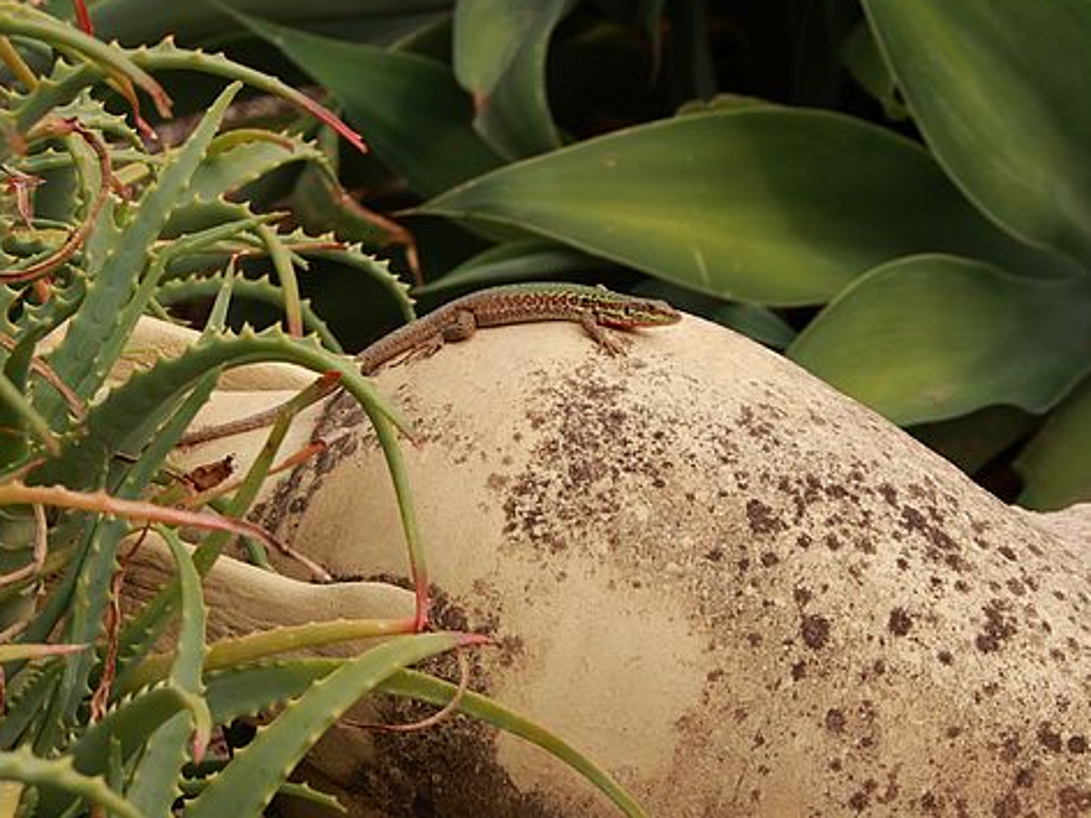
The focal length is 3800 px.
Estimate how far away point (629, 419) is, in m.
1.275
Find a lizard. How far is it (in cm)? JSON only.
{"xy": [488, 315], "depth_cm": 132.4}
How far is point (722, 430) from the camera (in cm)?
128.0
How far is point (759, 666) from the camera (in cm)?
123.5
